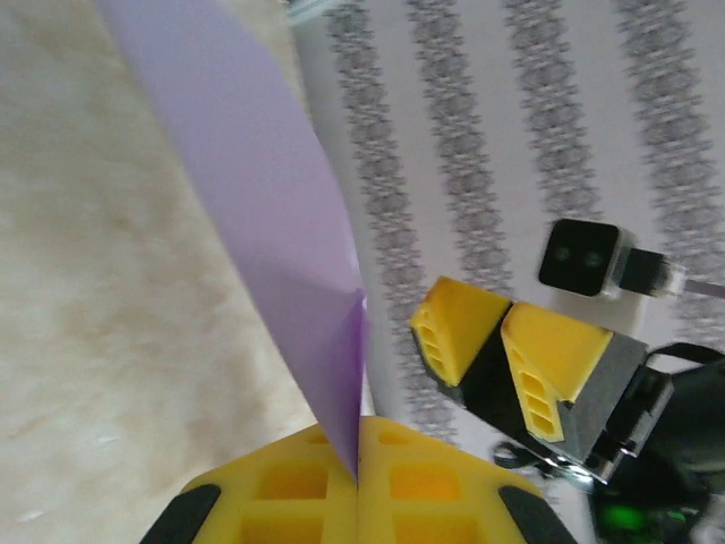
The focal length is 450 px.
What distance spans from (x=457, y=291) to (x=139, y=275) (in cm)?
24.3

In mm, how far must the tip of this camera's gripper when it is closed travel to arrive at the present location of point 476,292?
146

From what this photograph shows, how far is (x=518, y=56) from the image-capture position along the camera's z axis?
64.3 centimetres

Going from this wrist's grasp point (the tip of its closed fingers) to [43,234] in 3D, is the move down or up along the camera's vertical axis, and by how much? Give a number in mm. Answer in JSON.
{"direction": "up", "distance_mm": 60}

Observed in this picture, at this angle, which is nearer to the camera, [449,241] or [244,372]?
[244,372]

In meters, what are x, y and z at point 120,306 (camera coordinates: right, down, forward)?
(-0.167, 0.022, 0.315)

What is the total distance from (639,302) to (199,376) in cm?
32.2

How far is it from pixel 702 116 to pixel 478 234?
1.042 ft

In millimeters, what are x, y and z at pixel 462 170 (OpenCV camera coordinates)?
(166, -162, 685)

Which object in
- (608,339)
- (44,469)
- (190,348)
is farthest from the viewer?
(190,348)

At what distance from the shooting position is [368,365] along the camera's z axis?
766 millimetres

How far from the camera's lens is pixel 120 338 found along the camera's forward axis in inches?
12.21

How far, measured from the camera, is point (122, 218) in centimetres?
33.1

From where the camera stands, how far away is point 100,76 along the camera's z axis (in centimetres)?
33.3

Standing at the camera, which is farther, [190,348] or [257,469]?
[190,348]

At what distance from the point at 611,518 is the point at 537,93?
560mm

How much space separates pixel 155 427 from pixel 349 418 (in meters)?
0.293

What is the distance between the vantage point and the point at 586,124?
24.38 inches

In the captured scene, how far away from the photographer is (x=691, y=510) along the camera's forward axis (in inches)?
10.35

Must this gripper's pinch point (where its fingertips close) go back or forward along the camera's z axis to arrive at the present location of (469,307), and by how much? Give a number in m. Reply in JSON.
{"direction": "forward", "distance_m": 0.131}

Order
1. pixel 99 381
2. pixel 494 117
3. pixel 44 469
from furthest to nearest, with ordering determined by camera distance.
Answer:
pixel 494 117
pixel 99 381
pixel 44 469

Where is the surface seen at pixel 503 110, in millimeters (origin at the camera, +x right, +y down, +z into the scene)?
(220, -245, 657)

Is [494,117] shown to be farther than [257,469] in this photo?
Yes

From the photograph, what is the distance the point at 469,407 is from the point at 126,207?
28.1 cm

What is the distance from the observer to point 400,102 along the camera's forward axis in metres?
0.709

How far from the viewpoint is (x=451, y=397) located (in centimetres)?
24.6

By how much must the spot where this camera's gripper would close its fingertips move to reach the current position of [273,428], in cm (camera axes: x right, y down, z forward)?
(-8.4, 12.2, 36.1)
